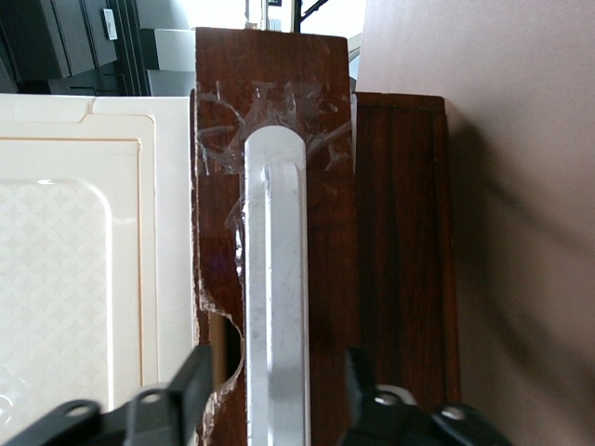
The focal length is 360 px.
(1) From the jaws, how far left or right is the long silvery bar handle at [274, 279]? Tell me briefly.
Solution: Close to 0.2 centimetres right.
